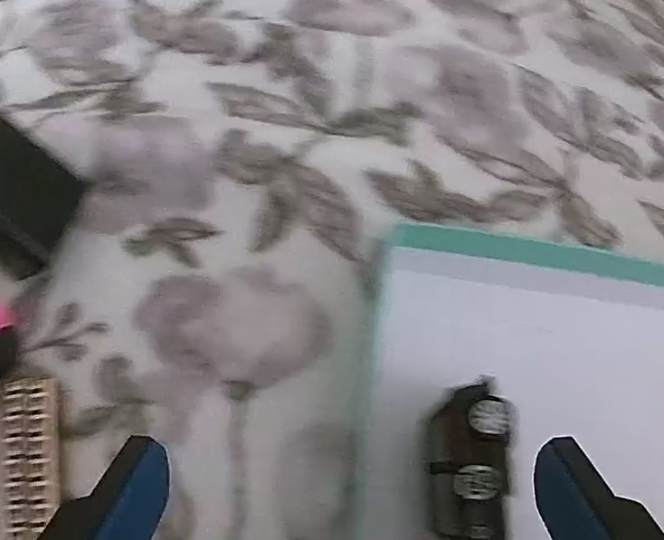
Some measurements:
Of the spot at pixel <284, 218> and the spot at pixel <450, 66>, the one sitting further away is the spot at pixel <450, 66>.
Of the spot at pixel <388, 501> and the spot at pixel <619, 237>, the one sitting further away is the spot at pixel <619, 237>.
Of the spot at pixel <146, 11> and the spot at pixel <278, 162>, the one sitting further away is the spot at pixel <146, 11>.
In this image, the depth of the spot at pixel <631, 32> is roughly 325 mm.
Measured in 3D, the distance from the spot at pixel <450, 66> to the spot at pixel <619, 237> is 120 mm.
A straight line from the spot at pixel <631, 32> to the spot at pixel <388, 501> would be 347 mm long.
